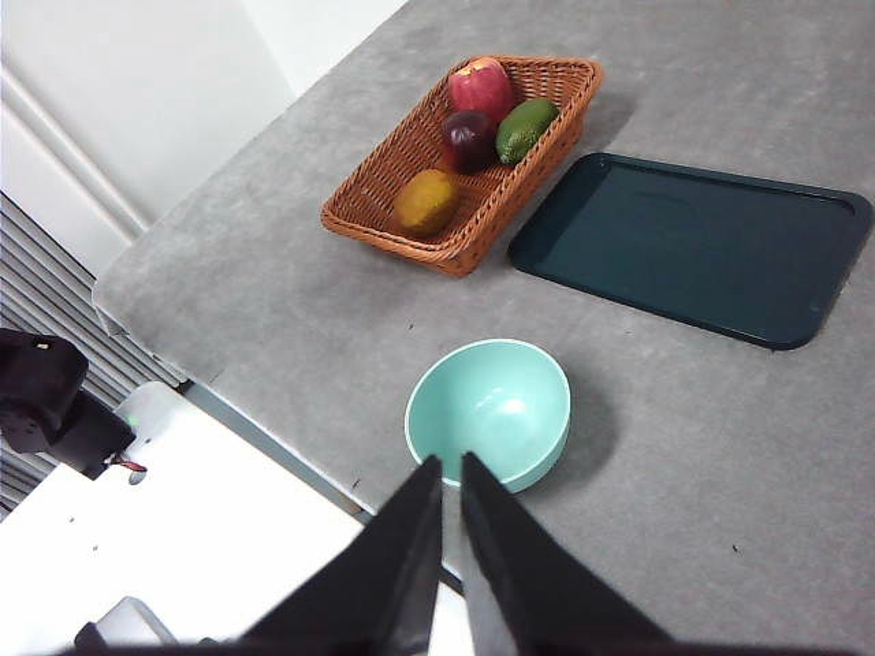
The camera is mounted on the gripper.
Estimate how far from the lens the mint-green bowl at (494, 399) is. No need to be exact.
48 centimeters
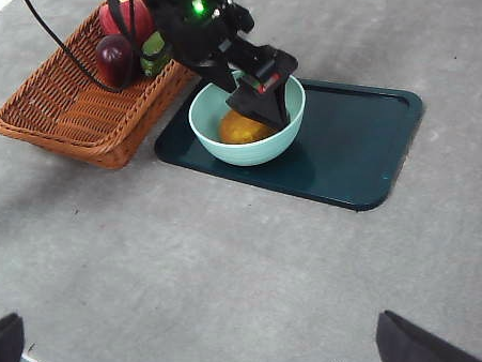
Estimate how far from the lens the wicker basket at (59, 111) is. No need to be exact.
64 centimeters
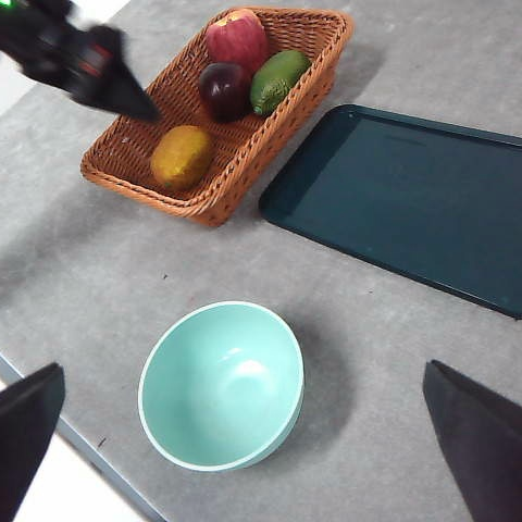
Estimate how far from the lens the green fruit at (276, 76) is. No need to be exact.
50 centimeters
